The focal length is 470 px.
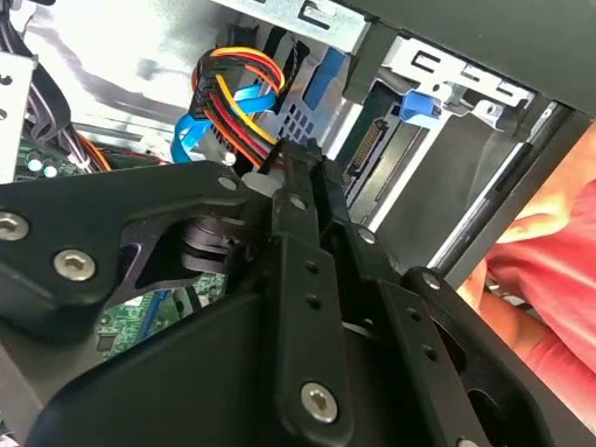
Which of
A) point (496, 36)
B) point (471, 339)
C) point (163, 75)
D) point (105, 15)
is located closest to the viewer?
point (471, 339)

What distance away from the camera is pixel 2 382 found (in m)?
0.062

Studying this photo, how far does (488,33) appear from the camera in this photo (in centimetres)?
15.5

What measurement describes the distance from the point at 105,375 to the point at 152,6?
0.259m

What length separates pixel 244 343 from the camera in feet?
0.251

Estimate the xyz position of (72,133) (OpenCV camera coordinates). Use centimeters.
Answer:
(-11.0, -4.4, 21.7)

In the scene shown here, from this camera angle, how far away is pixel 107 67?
0.901ft

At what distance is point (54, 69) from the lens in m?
0.263

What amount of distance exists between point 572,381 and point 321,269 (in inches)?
28.65

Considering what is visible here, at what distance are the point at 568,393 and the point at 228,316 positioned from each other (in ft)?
2.472

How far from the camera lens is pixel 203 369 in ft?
0.225

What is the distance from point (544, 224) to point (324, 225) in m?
0.393

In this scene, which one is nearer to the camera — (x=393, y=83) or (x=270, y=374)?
(x=270, y=374)

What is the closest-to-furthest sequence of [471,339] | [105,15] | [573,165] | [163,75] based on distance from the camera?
[471,339]
[105,15]
[163,75]
[573,165]

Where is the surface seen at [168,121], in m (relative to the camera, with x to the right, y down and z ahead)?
(-0.090, -0.071, 0.316)

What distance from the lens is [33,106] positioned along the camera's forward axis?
0.520ft

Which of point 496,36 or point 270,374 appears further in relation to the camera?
point 496,36

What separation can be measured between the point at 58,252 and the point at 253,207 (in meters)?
0.055

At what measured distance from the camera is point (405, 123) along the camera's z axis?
0.192 m

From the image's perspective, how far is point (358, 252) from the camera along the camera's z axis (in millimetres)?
118

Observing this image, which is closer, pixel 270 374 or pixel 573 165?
pixel 270 374

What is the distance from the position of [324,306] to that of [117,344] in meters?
0.380

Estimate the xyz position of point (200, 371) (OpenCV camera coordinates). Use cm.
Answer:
(-1.4, 2.2, 6.8)
